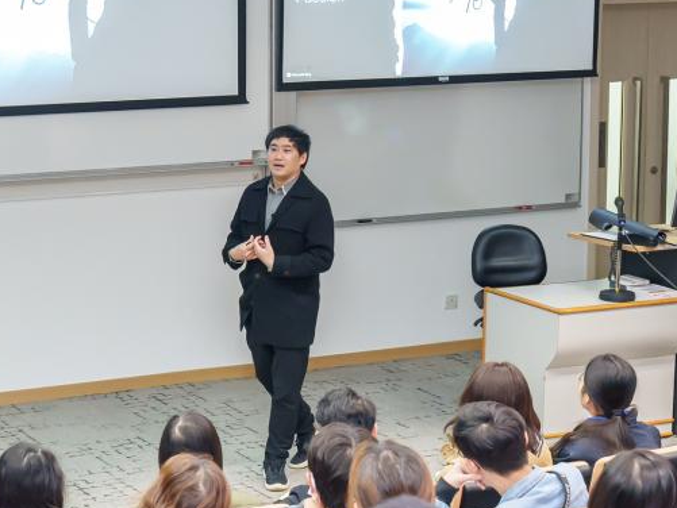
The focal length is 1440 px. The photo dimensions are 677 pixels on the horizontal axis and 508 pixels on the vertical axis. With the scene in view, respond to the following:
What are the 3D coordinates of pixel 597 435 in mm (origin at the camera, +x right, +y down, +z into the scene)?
(818, 575, 4647)

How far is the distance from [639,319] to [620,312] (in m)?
0.10

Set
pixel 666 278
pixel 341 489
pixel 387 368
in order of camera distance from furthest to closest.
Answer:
pixel 387 368
pixel 666 278
pixel 341 489

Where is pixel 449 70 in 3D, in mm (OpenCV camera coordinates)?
(638, -1059, 8400)

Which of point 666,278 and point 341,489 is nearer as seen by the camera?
point 341,489

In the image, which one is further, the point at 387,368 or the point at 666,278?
the point at 387,368

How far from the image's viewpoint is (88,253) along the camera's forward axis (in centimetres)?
768

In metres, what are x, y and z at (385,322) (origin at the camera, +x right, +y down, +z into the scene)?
(0.28, 0.40, 8.58)

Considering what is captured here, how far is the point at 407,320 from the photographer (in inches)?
341

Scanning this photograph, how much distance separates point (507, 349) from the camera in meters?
7.07

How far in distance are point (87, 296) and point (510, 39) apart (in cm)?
292

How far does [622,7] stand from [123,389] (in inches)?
158

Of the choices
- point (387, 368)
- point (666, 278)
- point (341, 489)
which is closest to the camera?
point (341, 489)

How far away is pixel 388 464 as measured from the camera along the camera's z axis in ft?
11.0

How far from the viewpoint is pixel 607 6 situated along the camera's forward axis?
918 centimetres

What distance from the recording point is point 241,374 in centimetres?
821

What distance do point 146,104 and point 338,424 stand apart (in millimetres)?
4125

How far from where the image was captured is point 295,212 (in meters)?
6.22

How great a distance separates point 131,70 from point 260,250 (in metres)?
1.90

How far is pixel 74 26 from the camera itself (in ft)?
24.2

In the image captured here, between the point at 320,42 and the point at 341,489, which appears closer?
the point at 341,489

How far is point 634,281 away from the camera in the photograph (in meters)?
7.18

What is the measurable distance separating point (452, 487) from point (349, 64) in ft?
13.7
